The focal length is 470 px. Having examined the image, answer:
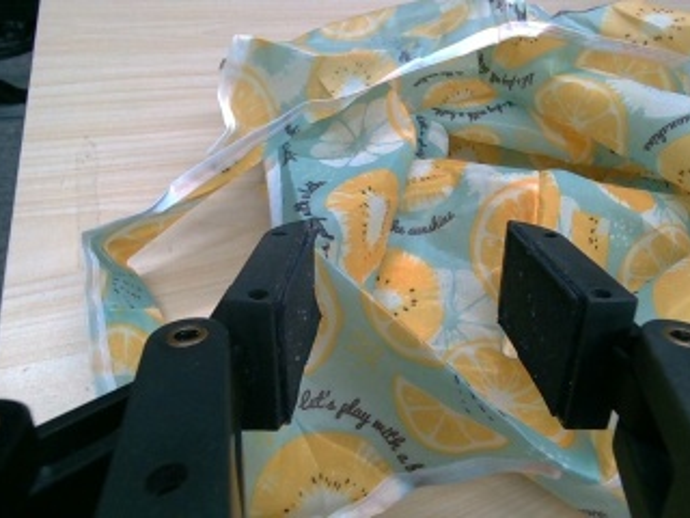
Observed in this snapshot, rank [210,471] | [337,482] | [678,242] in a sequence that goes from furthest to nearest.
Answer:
[678,242]
[337,482]
[210,471]

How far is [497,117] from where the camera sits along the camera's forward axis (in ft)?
0.697

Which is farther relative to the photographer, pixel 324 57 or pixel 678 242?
pixel 324 57

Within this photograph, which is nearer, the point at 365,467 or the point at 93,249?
the point at 365,467

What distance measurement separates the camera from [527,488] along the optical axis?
170mm

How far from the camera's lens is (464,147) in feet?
0.724

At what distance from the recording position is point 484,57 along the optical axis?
0.208m

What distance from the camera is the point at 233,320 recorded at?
7.8cm

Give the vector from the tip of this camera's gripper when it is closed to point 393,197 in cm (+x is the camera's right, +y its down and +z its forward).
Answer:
(0.5, -1.8, 6.5)

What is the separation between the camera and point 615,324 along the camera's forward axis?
7.4 centimetres

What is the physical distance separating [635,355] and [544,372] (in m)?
0.020

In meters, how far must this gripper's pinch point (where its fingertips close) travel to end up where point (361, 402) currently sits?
0.054

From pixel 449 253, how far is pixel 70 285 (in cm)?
16.1

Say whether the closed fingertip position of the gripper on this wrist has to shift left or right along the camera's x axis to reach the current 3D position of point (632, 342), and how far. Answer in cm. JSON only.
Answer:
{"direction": "right", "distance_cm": 3.4}

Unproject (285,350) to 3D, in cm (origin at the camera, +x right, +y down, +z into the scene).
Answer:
(-1.0, 1.6, 8.0)

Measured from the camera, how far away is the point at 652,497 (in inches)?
2.35

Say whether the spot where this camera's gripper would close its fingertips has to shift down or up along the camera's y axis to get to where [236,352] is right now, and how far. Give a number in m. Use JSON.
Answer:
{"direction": "down", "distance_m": 0.020}

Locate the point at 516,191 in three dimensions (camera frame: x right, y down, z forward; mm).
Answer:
(64, -25, 171)

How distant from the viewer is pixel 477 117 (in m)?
0.213

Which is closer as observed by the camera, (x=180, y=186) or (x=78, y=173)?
(x=180, y=186)

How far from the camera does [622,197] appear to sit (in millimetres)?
172

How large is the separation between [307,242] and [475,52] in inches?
5.93

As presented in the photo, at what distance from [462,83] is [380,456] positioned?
0.163 meters

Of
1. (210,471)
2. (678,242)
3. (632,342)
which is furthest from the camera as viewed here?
(678,242)

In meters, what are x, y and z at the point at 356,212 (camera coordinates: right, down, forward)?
(0.004, -0.015, 0.156)

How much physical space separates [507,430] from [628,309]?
0.058m

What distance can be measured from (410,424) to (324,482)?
0.030m
